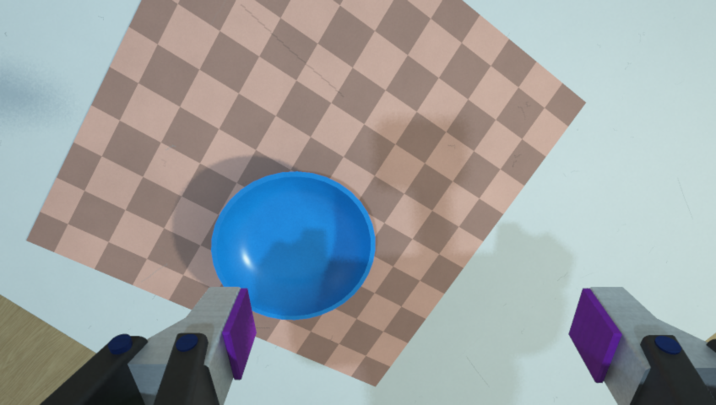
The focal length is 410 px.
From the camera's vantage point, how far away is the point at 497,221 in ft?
0.937

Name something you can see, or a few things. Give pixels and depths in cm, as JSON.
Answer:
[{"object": "bowl", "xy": [294, 245], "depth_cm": 26.3}]

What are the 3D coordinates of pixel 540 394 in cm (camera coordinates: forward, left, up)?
(34.6, -15.5, -16.3)

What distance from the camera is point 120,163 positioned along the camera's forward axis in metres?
0.235

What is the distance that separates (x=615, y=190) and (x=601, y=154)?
32mm

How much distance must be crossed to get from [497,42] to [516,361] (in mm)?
245

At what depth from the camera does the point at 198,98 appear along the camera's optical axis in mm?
230

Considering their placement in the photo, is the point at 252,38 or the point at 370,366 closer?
the point at 252,38

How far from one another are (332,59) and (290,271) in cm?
13.6

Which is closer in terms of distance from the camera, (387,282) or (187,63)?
(187,63)

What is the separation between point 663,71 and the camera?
10.61 inches

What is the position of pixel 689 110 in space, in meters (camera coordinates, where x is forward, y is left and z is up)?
(0.282, -0.230, 0.064)

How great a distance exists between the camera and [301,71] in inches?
9.22

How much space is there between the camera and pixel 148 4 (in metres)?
0.212

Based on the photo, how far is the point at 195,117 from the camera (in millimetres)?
233

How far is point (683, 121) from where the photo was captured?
28.4 centimetres

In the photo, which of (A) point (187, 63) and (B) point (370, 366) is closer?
(A) point (187, 63)

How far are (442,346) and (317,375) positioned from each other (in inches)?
3.85
